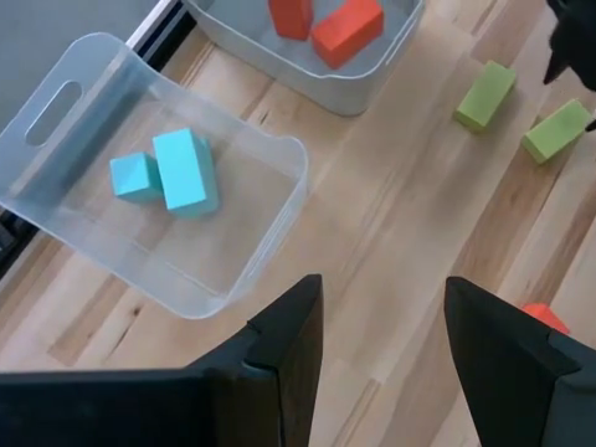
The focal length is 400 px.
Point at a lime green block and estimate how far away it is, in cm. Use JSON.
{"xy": [493, 86], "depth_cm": 35.4}
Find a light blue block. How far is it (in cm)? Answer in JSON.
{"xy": [184, 155], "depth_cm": 29.9}
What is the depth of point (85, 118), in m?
0.320
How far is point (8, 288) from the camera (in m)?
0.327
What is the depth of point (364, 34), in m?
0.351
